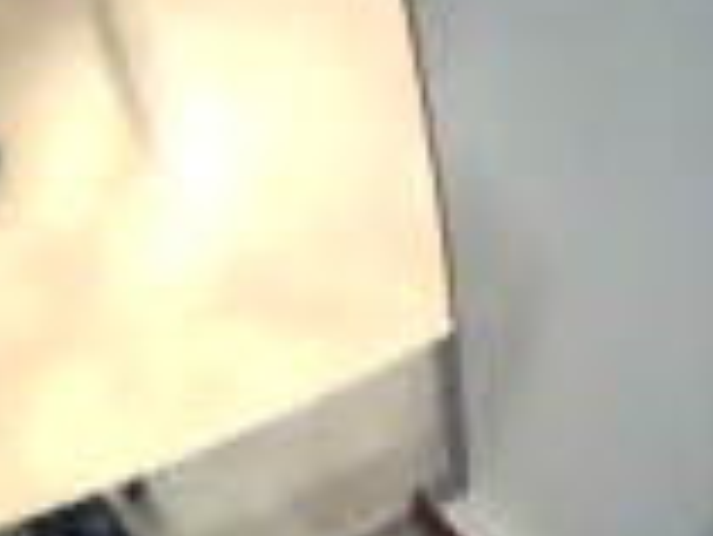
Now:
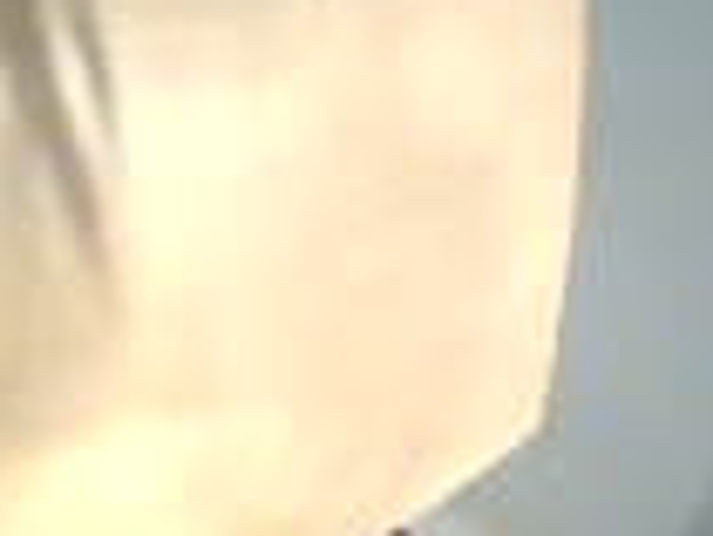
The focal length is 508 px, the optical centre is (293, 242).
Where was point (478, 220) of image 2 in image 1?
[327, 137]
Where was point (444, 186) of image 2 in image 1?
[290, 112]
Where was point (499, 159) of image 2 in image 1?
[335, 94]
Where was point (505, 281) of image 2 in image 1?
[368, 186]
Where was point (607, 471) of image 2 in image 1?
[639, 453]
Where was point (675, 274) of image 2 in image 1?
[677, 243]
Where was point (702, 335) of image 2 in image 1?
[710, 302]
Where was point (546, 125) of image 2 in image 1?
[378, 70]
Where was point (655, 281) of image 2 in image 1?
[660, 252]
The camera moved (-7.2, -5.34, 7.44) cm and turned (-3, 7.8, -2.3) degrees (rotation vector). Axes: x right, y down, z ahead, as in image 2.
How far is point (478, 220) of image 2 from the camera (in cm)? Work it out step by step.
Same point in image 1: (327, 137)
Lens distortion: small
With the camera's turn undone = (327, 137) rotated by (3, -7.8, 2.3) degrees = (263, 109)
Parallax in x = 263 - 478 = -215 px
Pixels from centre = 263 - 293 = -30 px
Depth = (focal length × move right - pixels from centre × move ahead) / parallax = (508 × (-7.2) - (-30) × 7.44) / (-215) = (-3657.6 - (-223.2)) / (-215) = -3434.4 / (-215) = 16.0 cm
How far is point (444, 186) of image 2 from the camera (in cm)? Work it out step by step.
Same point in image 1: (290, 112)
Lens distortion: small
With the camera's turn undone = (290, 112) rotated by (3, -7.8, 2.3) degrees = (226, 80)
Parallax in x = 226 - 444 = -218 px
Pixels from centre = 226 - 293 = -67 px
Depth = (focal length × move right - pixels from centre × move ahead) / parallax = (508 × (-7.2) - (-67) × 7.44) / (-218) = (-3657.6 - (-498.48)) / (-218) = -3159.12 / (-218) = 14.5 cm
